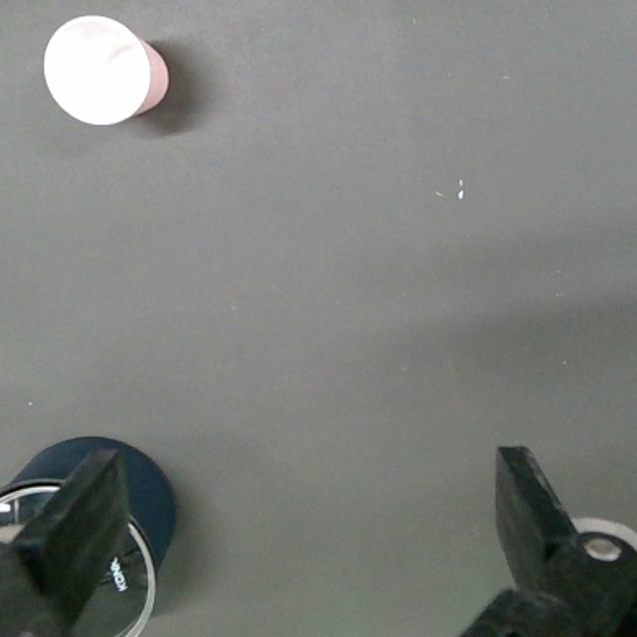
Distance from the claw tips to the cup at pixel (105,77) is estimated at 0.41 m.
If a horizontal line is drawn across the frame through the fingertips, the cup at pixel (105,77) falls above it.
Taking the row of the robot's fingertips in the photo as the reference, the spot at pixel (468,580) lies below it.
